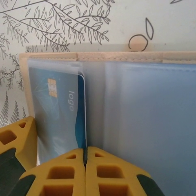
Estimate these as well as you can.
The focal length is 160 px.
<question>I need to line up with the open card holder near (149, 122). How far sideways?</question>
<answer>Roughly 0.030 m right for the open card holder near (149, 122).</answer>
